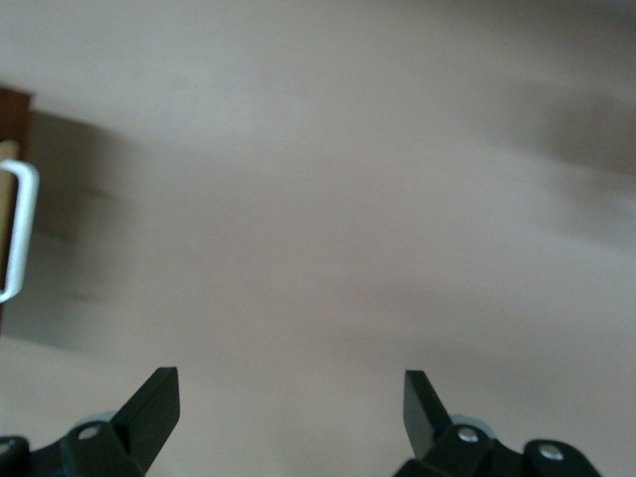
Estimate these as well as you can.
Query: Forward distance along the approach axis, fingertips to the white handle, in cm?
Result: About 28.6 cm.
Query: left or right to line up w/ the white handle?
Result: Left.
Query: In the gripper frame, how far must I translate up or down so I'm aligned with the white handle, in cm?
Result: Up: 10.0 cm.
